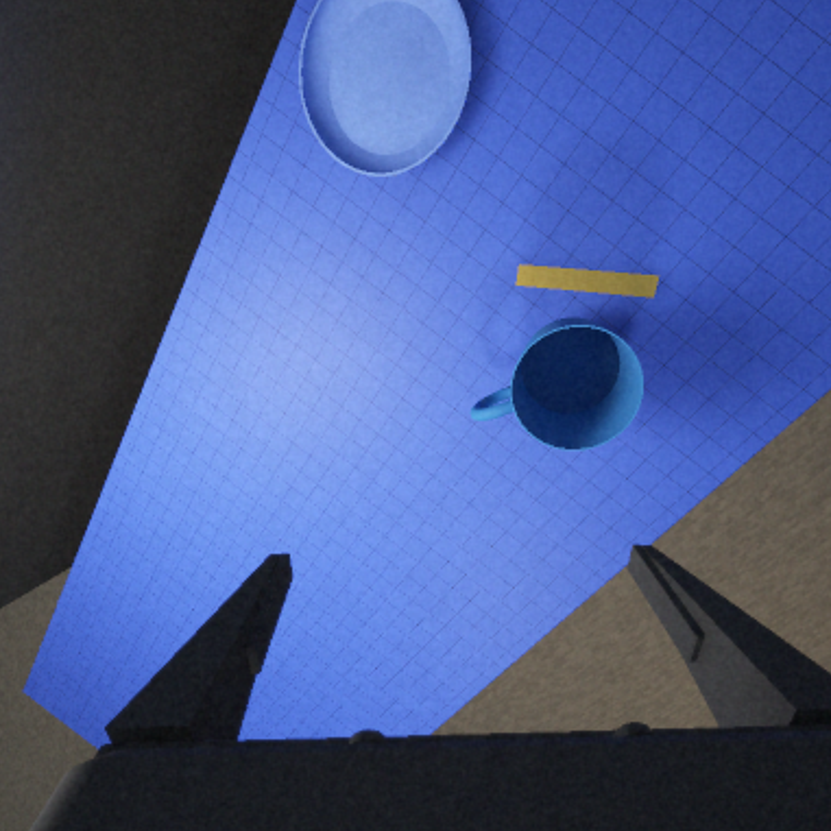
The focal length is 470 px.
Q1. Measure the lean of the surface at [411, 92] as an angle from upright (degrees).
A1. 90

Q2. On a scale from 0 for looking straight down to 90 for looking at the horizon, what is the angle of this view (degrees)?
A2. 21

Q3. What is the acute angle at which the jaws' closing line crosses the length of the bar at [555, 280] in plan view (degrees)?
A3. 6

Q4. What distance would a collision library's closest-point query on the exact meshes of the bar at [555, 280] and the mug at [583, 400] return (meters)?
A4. 0.021

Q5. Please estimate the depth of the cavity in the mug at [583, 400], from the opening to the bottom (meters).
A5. 0.098

